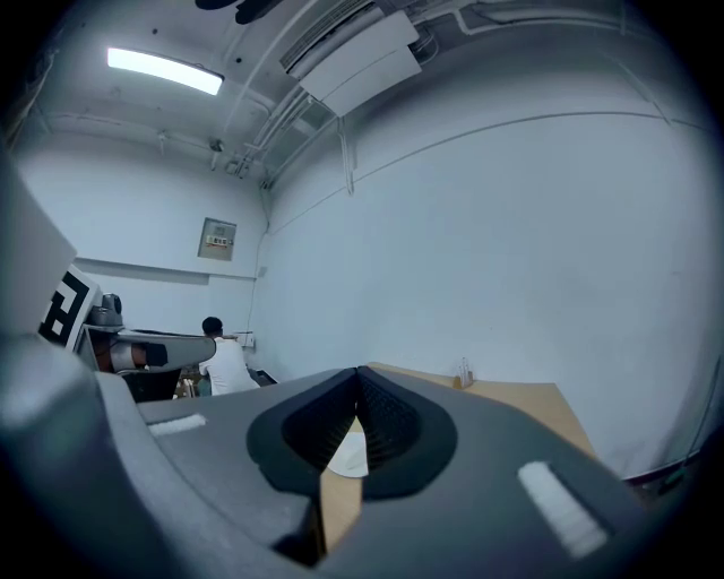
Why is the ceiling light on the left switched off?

It isn't off; the ceiling light is glowing brightly.

Find which of the point at (x=464, y=370) and the point at (x=249, y=166) lies farther from the camera.

The point at (x=249, y=166) is more distant.

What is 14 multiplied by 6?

14 multiplied by 6 is 84.

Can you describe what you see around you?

I'm in a plain room with pale walls, exposed pipes and a lit ceiling lamp. My dark gripper jaws are in front of me, with a tan surface beyond them. Off to the left, there's a person near some equipment and a black-and-white marker.

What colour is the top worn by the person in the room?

The person's top is white.

